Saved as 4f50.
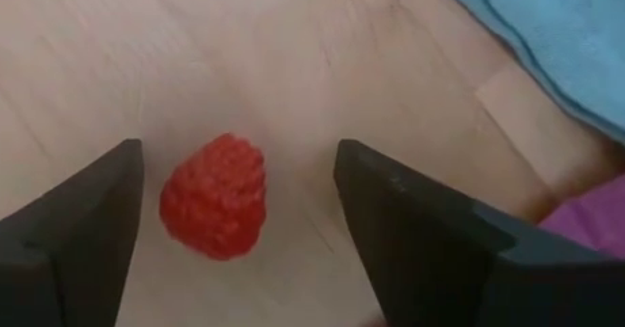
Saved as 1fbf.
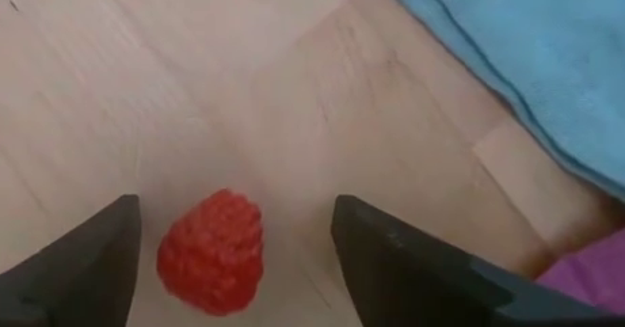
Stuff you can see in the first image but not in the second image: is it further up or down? down
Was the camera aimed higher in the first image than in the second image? no
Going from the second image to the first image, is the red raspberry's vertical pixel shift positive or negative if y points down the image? negative
